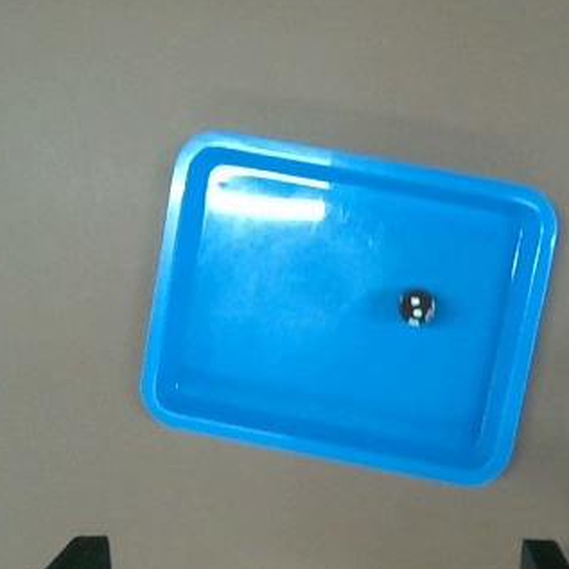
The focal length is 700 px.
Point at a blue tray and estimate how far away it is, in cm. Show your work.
Location: (279, 343)
Edge pixels: (159, 274), (533, 342)
Size in the image = sqrt((533 - 159)**2 + (342 - 274)**2) = 380 px
True size ~ 33.3 cm
Distance = focal length * true size / size in the image = 700 * 33.3 / 380 = 61.3 cm
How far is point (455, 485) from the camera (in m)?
0.645
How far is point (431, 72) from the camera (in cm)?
61.5
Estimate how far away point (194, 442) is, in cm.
65.2
